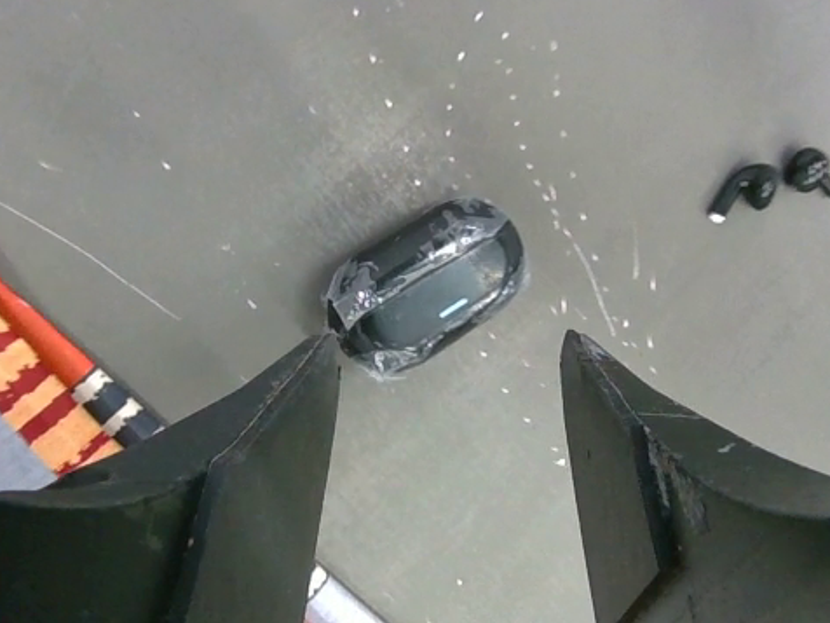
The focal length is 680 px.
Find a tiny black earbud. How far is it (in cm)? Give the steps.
Position in the image: (757, 180)
Opposite edges: (714, 201), (779, 179)
Span in the image = sqrt((779 - 714)^2 + (201 - 179)^2) = 69 px
Actual span: about 2.6 cm
Distance = focal length * actual span / span in the image = 680 * 2.6 / 69 = 25.6 cm
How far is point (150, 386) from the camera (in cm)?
19.9
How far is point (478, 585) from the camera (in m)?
0.239
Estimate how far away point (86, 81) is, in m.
0.191
